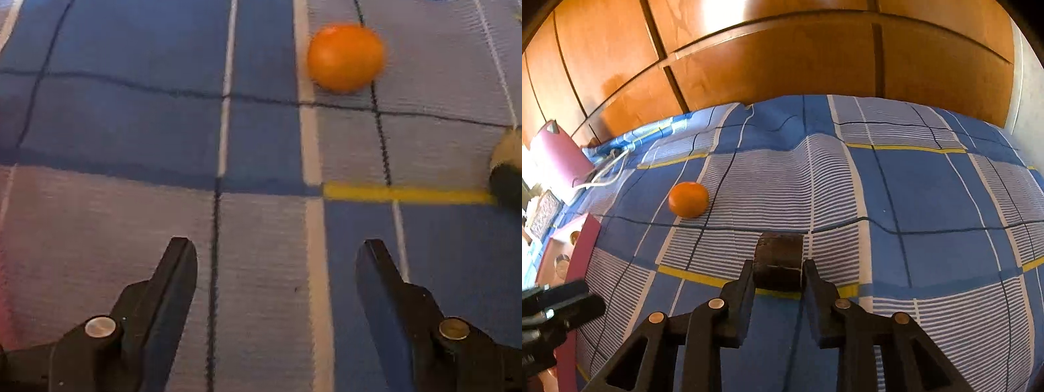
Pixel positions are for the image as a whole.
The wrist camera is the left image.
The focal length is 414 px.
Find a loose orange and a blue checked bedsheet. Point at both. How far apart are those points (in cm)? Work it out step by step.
Loose orange: pixel (346, 57), depth ≈ 19.0 cm
Blue checked bedsheet: pixel (144, 21), depth ≈ 21.2 cm
Difference in the image plane ≈ 10.8 cm
Depth difference = 21.2 − 19.0 = 2.2 cm
Distance = √(difference in the image plane² + depth difference²) = √(10.8² + 2.2²) = 11.0 cm
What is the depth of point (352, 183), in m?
0.183
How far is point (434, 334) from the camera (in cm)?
7.4
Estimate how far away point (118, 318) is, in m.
0.079
